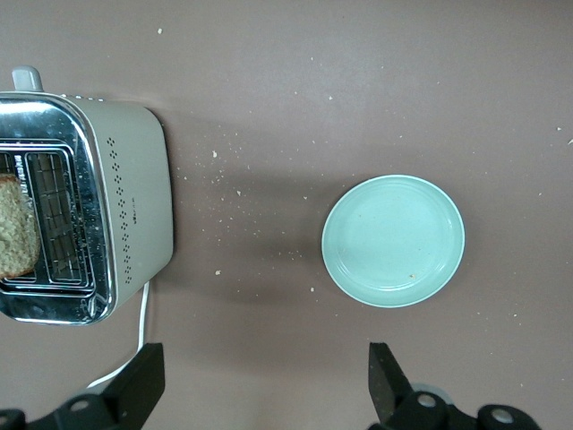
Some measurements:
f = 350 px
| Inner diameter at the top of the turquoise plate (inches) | 7.4 inches |
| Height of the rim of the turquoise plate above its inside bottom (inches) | 0.5 inches |
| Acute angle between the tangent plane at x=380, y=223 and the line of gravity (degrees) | 89° |
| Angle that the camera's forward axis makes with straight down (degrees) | 16° |
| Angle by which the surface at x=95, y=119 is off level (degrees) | 90° |
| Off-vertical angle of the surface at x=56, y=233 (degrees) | 26° |
